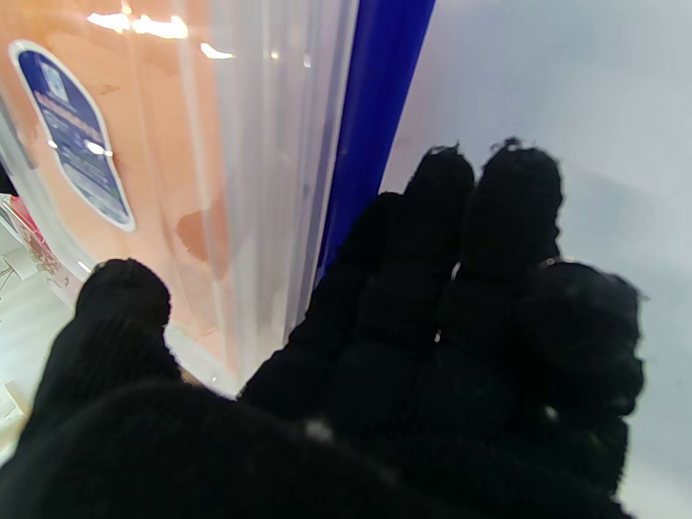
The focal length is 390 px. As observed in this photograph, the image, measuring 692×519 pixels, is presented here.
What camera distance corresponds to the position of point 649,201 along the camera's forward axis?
106 millimetres

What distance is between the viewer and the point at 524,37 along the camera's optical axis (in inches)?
4.02

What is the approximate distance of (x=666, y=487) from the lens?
0.155 metres

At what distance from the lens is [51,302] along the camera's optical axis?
0.643 metres

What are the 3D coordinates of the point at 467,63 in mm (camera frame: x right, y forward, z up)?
(35, 113, 57)

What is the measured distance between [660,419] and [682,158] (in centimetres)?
9.6

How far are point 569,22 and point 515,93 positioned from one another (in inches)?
0.79

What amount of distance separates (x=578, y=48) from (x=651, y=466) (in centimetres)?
15.8

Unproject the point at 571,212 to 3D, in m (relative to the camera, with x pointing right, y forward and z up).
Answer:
(0.068, 0.119, 0.014)

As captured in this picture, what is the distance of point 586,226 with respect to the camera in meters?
0.119

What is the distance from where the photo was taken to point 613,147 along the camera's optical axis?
0.104 m

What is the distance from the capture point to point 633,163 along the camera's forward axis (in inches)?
4.09

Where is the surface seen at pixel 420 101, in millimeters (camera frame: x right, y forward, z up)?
(24, 127, 51)

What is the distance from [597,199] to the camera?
11.3 cm

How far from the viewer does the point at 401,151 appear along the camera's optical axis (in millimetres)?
141

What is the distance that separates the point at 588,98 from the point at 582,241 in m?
0.043
